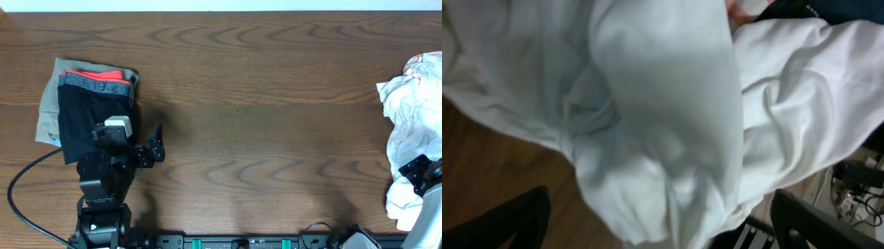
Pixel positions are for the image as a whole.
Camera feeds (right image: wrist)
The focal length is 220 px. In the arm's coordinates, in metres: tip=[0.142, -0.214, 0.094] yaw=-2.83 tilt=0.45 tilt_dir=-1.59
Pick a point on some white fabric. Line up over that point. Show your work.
White fabric: at (663, 228)
Going straight down, the gripper lands at: (649, 177)
Error right in the picture ≈ 0.010 m
Error up in the picture ≈ -0.036 m
Picture right, in the arm's axes = (cos(yaw), sin(yaw)) = (cos(-2.83), sin(-2.83)) = (-0.952, -0.307)
Picture up, in the arm's axes = (-sin(yaw), cos(yaw)) = (0.307, -0.952)
Move = error right · picture right + error up · picture up = 0.010 · (-0.952, -0.307) + (-0.036) · (0.307, -0.952) = (-0.021, 0.031) m
New position = tip + move = (0.142, -0.214) + (-0.021, 0.031) = (0.121, -0.183) m
Distance to move = √((-0.021)² + 0.031²) = 0.037 m
Lined up already (within 0.02 m)? 0.037 ≥ 0.02, so no
